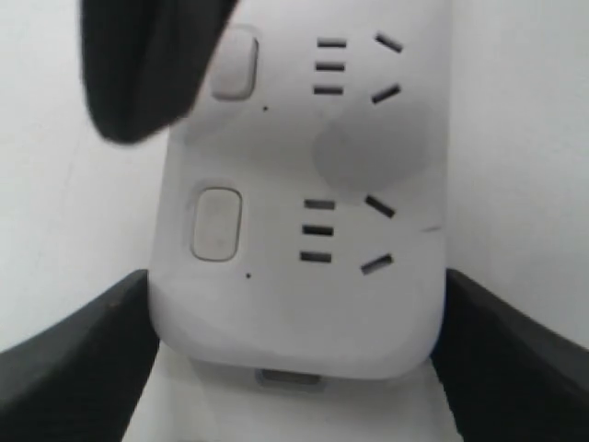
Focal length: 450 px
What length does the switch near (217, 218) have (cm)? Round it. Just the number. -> 2
